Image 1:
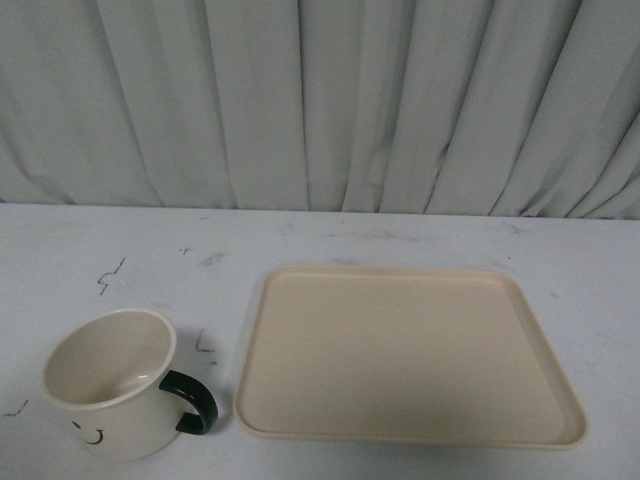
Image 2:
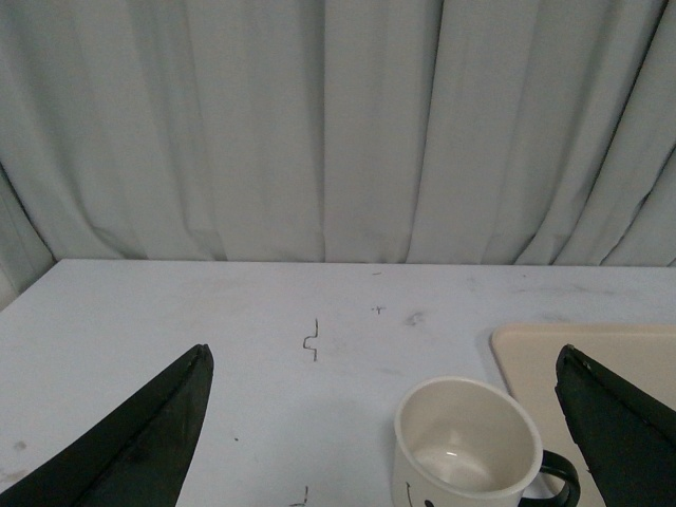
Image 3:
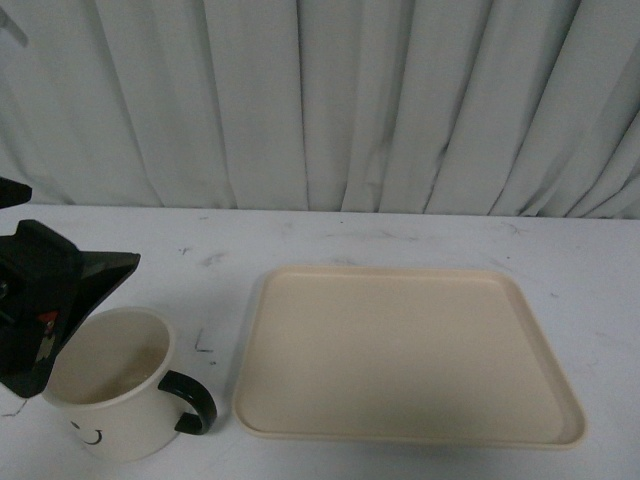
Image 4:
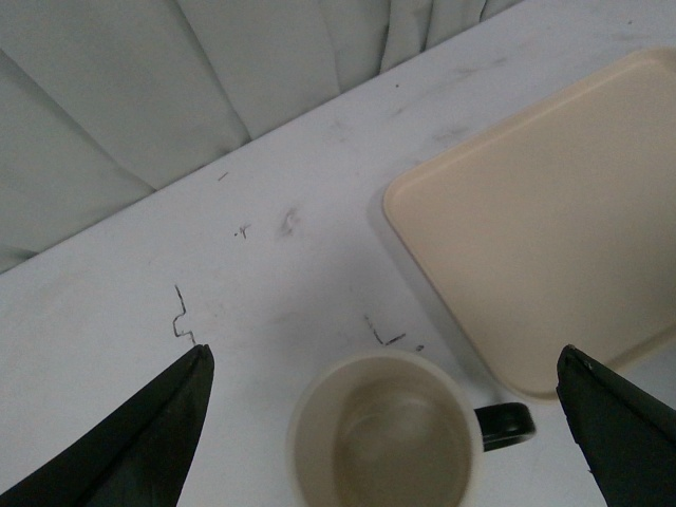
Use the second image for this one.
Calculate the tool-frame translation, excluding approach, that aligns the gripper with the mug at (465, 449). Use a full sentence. In the wrist camera view, aligning the jaws with the mug at (465, 449) takes a move of 9.8 cm to the right and 24.3 cm down.
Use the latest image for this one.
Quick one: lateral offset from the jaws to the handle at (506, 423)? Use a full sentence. With respect to the gripper tips, the lateral displacement of the handle at (506, 423) is 7.4 cm to the right.
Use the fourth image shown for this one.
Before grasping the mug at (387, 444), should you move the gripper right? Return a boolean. True
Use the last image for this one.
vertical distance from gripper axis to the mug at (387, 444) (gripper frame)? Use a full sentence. Measured in the wrist cam image, the mug at (387, 444)'s vertical distance from the end effector's aim line is 17.5 cm down.
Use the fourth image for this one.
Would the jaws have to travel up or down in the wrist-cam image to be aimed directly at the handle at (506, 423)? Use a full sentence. To face the handle at (506, 423) head-on, the arm should shift in its camera frame down.
